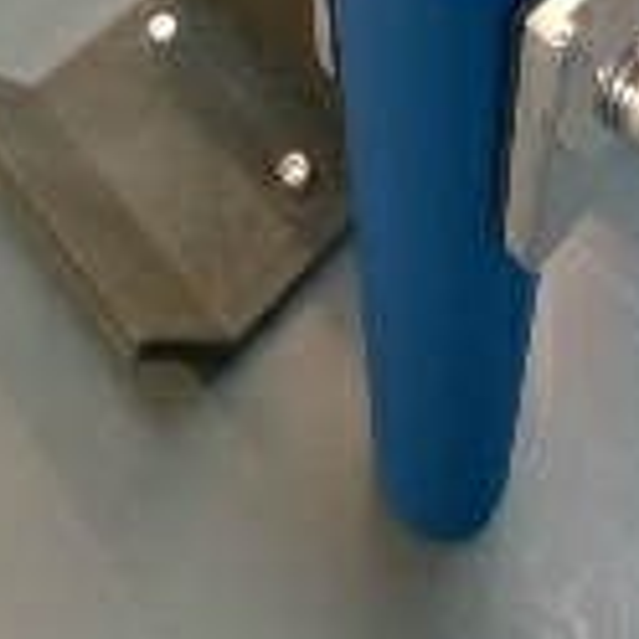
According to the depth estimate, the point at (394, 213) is 5.5in from the camera.
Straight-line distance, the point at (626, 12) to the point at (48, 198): 7.6in.
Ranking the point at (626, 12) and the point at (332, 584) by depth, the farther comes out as the point at (332, 584).
